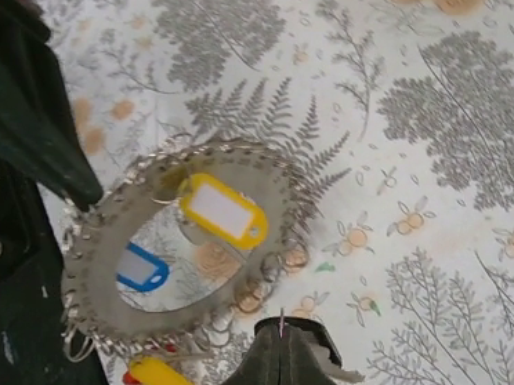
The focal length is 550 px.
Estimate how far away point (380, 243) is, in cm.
33.2
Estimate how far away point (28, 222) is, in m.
0.455
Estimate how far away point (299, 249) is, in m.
0.352
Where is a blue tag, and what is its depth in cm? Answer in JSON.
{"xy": [143, 271], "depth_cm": 27.6}
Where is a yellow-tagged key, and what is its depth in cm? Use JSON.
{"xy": [217, 207], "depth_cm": 25.1}
